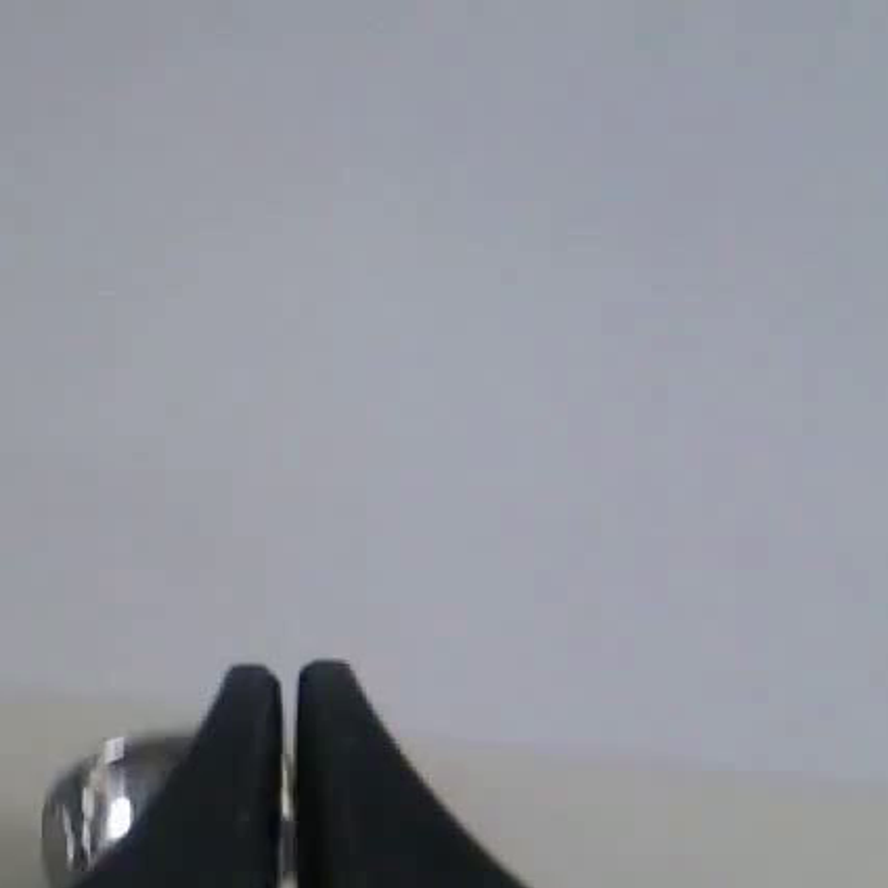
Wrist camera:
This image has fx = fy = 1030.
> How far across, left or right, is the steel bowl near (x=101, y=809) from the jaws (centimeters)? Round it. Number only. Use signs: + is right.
-9
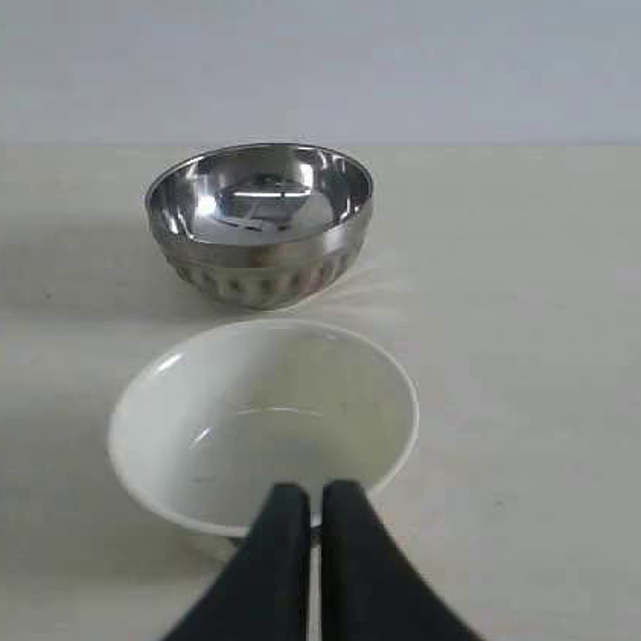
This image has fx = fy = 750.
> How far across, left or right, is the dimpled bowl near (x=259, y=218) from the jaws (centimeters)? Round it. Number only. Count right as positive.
-4
